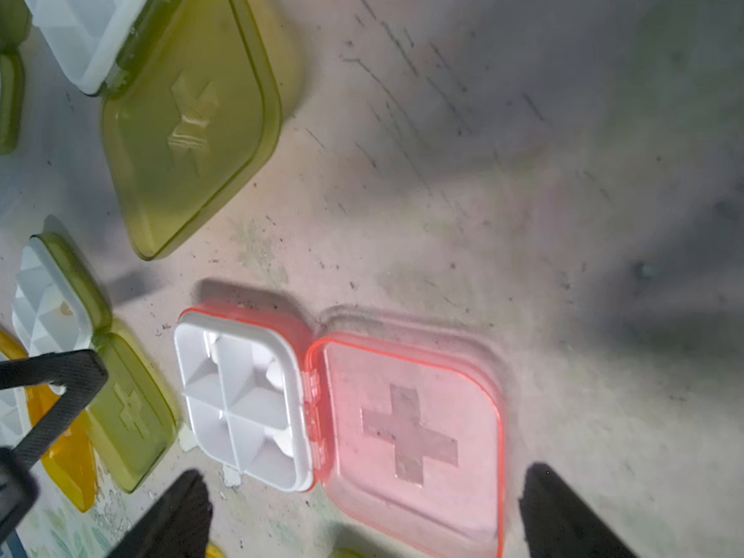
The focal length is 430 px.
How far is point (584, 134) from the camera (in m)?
0.102
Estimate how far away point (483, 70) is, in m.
0.110
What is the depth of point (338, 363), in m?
0.162
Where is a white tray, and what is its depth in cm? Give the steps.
Location: (236, 359)
Opposite edges: (231, 321), (257, 478)
Span in the image = √((257 − 231)² + (478 − 321)²) = 159 px
Real span ≈ 6.5 cm
Depth = focal length × real span / span in the image = 430 × 6.5 / 159 = 17.6 cm
